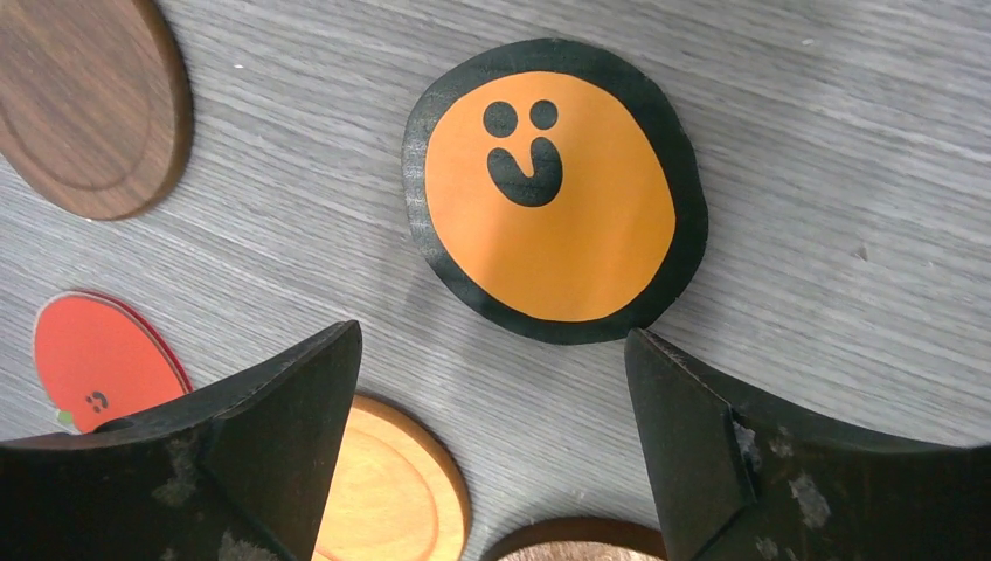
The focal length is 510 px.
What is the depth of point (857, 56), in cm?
11.7
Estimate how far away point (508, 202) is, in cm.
14.7
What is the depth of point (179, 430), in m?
0.072
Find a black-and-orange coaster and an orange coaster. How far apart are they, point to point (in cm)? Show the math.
Black-and-orange coaster: at (549, 193), depth ≈ 14.3 cm
Orange coaster: at (397, 491), depth ≈ 18.7 cm
Difference in the image plane ≈ 11.5 cm
Depth difference = 18.7 - 14.3 = 4.4 cm
Total distance = sqrt(difference in the image plane^2 + depth difference^2) = sqrt(11.5^2 + 4.4^2) = 12.3 cm
